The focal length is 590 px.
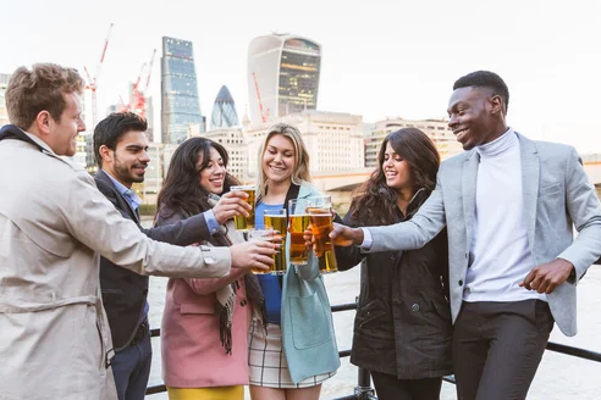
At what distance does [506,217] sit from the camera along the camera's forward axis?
77.7 inches

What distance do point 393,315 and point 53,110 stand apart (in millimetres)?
1313

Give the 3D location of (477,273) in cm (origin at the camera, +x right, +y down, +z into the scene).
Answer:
(59, 25, 199)

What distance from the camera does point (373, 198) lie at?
2.25 meters

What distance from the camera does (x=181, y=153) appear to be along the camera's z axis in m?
2.17

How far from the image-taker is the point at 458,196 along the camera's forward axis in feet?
6.69

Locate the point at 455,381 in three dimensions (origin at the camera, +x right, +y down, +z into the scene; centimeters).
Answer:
(54, 63, 206)

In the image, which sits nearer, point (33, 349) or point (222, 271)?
point (33, 349)

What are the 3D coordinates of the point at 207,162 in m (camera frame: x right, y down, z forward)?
(-0.35, -0.14, 2.21)

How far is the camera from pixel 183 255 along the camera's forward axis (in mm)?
1534

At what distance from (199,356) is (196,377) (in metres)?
0.07

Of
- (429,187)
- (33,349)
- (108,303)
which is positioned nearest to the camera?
(33,349)

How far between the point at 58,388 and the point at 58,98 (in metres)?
0.70

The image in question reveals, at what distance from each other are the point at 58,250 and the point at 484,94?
4.75 feet

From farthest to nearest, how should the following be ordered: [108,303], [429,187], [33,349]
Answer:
[429,187], [108,303], [33,349]

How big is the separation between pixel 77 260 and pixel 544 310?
1.44 meters

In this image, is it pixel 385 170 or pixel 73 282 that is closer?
pixel 73 282

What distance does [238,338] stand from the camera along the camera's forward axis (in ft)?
6.79

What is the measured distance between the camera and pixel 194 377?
199cm

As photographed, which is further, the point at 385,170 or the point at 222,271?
the point at 385,170

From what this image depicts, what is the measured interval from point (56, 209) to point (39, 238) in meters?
0.08

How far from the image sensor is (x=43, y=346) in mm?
1336

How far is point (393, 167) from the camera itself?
220 centimetres
